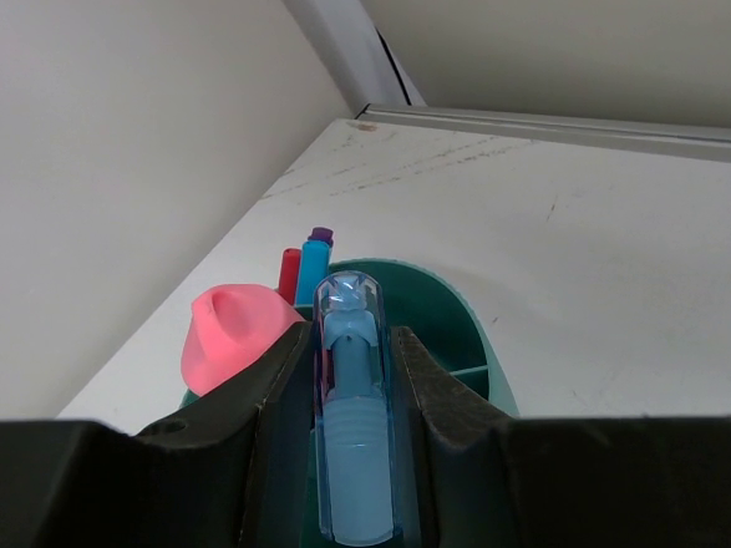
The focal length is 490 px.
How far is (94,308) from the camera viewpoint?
0.445 metres

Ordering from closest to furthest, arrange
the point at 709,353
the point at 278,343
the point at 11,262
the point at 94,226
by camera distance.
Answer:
1. the point at 278,343
2. the point at 709,353
3. the point at 11,262
4. the point at 94,226

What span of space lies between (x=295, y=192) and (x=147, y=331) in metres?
0.192

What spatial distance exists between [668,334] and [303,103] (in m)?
0.430

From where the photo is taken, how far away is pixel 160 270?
0.477m

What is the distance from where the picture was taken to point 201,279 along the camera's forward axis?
46.5 cm

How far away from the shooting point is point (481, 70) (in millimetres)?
492

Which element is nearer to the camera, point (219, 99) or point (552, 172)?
point (552, 172)

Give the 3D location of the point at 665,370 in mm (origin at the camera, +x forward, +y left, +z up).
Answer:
(235, -148, -47)

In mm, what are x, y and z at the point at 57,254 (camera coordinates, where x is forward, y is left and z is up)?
(419, 264, 17)

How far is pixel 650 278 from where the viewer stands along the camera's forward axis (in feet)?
0.880

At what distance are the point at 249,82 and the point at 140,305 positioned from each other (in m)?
0.247

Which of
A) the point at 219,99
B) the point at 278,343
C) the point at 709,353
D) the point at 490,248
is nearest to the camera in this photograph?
the point at 278,343

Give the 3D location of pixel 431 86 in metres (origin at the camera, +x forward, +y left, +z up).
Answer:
(0.575, -0.078, 0.221)

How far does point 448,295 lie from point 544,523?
0.593 feet

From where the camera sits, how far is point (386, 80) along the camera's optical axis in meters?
0.713

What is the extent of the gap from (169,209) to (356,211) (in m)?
0.186

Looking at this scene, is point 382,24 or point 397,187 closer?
point 397,187

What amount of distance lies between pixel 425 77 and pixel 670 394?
0.455 m

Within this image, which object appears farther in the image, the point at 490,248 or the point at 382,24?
the point at 382,24

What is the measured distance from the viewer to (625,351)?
249 mm

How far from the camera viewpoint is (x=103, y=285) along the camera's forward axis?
44.7cm

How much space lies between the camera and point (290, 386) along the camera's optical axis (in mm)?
98
